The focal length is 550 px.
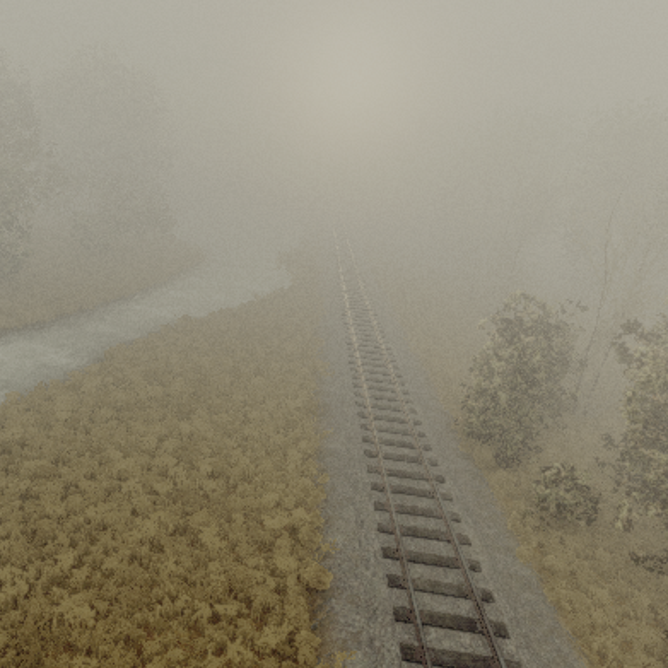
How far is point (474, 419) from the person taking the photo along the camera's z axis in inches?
862

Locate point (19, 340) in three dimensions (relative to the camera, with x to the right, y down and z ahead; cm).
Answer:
(-1631, 36, 2660)

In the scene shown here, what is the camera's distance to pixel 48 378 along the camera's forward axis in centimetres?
2313

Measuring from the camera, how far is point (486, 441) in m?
21.6

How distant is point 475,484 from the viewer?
1972 cm

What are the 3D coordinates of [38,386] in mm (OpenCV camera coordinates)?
(-12063, 2150, 21191)

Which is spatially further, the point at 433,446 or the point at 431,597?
the point at 433,446

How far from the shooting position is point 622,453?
17663mm

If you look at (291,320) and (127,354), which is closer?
(127,354)

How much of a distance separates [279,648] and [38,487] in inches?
337

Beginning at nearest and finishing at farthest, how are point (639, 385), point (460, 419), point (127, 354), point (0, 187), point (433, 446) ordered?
point (639, 385), point (433, 446), point (460, 419), point (127, 354), point (0, 187)

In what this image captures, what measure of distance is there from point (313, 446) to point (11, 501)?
32.5 ft

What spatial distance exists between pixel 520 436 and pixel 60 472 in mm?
15770

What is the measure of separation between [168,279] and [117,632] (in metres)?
34.1

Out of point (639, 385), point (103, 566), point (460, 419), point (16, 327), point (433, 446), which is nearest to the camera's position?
point (103, 566)

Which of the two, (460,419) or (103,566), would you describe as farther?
(460,419)

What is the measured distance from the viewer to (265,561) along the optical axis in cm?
1509
